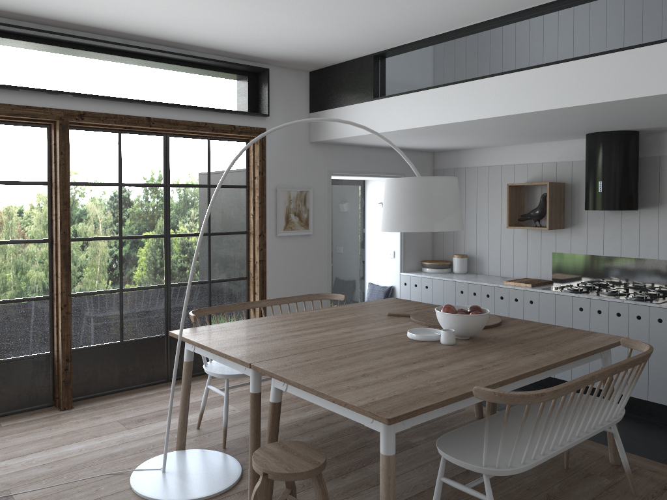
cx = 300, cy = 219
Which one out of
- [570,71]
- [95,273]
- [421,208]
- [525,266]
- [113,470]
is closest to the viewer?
[421,208]

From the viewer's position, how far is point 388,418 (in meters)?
2.13

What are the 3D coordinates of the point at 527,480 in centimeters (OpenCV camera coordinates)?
(127, 145, 321)

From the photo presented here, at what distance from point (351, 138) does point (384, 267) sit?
78.3 inches

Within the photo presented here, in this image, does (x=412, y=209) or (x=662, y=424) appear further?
(x=662, y=424)

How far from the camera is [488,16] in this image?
4018mm

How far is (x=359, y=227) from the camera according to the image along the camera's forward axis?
698 cm

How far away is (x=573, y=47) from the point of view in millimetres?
3691

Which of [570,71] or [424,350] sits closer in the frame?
[424,350]

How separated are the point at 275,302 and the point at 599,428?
237 centimetres

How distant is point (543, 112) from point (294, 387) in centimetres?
254

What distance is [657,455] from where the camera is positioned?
3.83 m

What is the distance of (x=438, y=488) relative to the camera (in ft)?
8.42

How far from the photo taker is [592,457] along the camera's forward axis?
11.4 feet

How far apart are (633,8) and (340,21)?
6.02 feet

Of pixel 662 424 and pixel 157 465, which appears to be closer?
pixel 157 465

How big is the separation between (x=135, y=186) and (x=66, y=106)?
83cm

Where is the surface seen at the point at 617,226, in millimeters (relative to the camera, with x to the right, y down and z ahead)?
(2889, 70, 5236)

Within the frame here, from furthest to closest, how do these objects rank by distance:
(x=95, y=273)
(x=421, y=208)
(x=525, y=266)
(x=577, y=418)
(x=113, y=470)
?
(x=525, y=266) > (x=95, y=273) > (x=113, y=470) > (x=421, y=208) > (x=577, y=418)

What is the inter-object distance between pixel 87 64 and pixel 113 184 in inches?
37.4

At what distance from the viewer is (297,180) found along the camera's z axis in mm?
5624

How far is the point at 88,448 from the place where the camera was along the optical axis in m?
3.65

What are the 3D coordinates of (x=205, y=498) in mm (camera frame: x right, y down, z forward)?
(-491, 1462, 3011)
